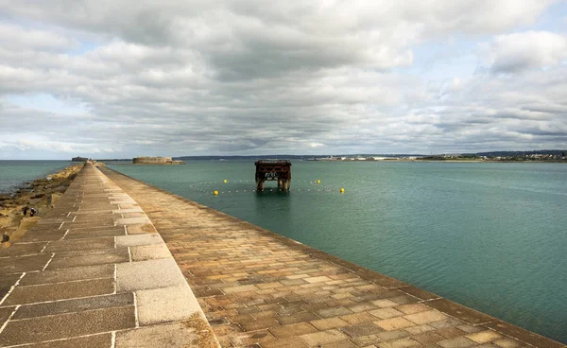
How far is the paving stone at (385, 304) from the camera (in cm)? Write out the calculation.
Endpoints: (375, 305), (397, 303)
Actual size ≈ 30.7 cm
Size in pixels = √((397 − 375)² + (305 − 303)²) = 22 px
Focal length ≈ 370 px
Distance = focal length × actual size ÷ size in pixels = 370 × 30.7 ÷ 22 = 516.3 cm
